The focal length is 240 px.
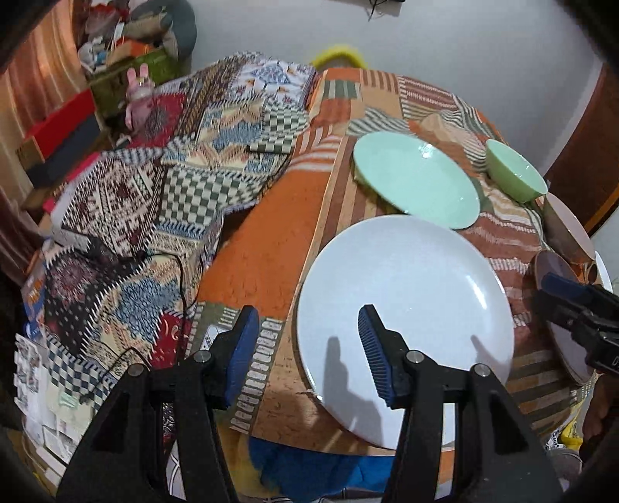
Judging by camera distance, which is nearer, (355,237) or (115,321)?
(355,237)

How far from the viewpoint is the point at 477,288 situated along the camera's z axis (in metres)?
0.18

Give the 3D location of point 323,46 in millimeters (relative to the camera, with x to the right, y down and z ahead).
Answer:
(74, -1163, 984)

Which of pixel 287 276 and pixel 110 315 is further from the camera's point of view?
pixel 110 315

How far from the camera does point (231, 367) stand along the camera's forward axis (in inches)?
2.73

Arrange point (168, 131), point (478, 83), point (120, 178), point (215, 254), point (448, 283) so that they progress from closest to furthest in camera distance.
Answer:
point (448, 283) → point (215, 254) → point (120, 178) → point (168, 131) → point (478, 83)

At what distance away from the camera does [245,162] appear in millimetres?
400

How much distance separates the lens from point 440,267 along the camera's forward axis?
0.20m

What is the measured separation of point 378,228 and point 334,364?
119 mm

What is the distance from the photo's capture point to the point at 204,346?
153mm

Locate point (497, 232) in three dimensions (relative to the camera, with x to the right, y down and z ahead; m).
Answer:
(0.236, -0.023, 0.231)

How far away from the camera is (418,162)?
30.1 centimetres

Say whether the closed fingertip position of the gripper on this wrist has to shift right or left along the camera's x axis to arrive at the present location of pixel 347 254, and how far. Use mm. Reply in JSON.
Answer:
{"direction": "right", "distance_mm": 29}

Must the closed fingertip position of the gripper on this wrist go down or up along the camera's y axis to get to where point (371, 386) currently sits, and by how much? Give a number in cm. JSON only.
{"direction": "down", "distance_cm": 5.8}

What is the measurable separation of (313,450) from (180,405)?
4.49 inches

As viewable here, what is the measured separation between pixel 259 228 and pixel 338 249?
8.8 cm

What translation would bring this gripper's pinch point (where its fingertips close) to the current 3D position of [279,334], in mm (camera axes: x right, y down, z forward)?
(-22, 25, 32)

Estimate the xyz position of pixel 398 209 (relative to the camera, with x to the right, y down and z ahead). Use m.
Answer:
(0.095, -0.044, 0.243)

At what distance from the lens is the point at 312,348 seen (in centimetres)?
14.4

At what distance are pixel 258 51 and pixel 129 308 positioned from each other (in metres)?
1.45

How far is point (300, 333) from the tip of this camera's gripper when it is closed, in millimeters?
25

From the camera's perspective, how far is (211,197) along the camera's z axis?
0.38m

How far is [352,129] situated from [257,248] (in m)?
0.26

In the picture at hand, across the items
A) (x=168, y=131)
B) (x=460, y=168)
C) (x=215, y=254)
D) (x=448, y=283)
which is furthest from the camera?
(x=168, y=131)

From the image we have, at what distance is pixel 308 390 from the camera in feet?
0.45

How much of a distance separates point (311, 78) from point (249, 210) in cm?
51.5

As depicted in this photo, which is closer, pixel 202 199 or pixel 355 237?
pixel 355 237
